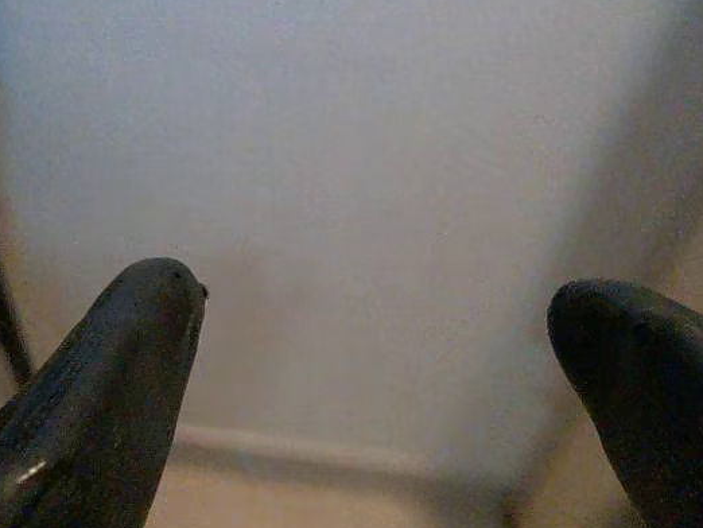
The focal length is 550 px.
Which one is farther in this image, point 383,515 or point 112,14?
point 383,515

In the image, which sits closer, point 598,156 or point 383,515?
point 598,156

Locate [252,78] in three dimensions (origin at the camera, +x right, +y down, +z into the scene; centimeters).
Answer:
(-9.0, -16.8, 49.2)

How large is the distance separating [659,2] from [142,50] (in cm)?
44.1

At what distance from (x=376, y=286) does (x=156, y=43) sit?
1.104ft

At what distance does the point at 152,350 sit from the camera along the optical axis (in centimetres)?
7.7

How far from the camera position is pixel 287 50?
0.477m

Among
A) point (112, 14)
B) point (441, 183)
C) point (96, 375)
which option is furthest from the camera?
point (441, 183)

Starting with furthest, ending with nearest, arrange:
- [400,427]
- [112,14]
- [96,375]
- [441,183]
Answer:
[400,427]
[441,183]
[112,14]
[96,375]

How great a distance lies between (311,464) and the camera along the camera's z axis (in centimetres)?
84.7

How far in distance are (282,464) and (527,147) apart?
0.594m

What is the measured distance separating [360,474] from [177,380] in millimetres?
835

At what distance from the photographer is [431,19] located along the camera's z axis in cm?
46.1

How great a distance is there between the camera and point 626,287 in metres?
0.091

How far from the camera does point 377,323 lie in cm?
66.9

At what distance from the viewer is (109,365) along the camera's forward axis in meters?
0.066

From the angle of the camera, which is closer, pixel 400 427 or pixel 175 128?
pixel 175 128

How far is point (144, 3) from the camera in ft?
1.489

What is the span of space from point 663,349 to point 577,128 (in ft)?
1.618

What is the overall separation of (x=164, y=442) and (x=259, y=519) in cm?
84.4

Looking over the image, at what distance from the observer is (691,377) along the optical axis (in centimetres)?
6.9

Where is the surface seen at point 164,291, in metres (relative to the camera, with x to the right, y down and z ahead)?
(-0.029, 0.004, 0.084)

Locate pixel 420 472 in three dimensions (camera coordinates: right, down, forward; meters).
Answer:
(0.107, 0.322, 0.860)
